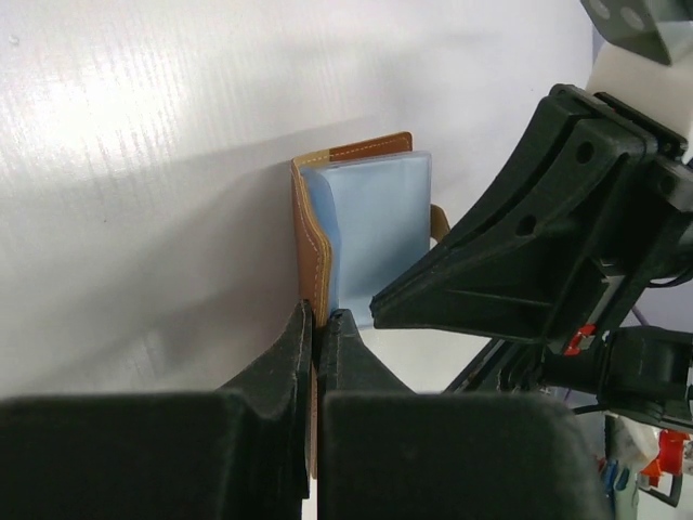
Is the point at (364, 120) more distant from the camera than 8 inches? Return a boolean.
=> True
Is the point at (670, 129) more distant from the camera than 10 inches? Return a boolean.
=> False
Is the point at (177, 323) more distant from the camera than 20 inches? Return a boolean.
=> False
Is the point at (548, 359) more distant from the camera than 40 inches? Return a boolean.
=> False
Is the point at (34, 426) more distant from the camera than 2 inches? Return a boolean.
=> False
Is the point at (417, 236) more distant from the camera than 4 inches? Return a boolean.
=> True
